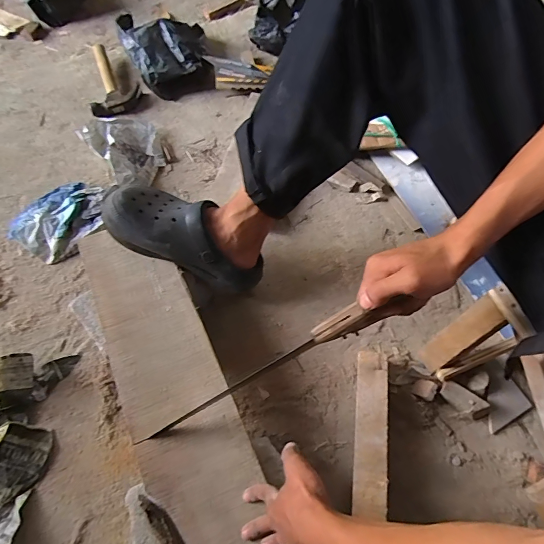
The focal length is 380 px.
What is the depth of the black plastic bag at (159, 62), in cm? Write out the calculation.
Opposite edges: (118, 38), (205, 38)
Actual span parallel to the image plane ≈ 21.2 cm
Span in the image = 205 - 118 = 87 px
Depth = focal length * actual span / span in the image = 380 * 21.2 / 87 = 92.6 cm
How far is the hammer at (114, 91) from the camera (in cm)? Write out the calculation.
Opposite edges: (99, 43), (99, 117)
Actual span parallel to the image plane ≈ 17.8 cm
Span in the image = 117 - 43 = 74 px
Depth = focal length * actual span / span in the image = 380 * 17.8 / 74 = 91.4 cm
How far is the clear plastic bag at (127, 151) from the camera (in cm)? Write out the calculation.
Opposite edges: (76, 134), (161, 134)
Actual span parallel to the image plane ≈ 18.5 cm
Span in the image = 161 - 76 = 85 px
Depth = focal length * actual span / span in the image = 380 * 18.5 / 85 = 82.7 cm
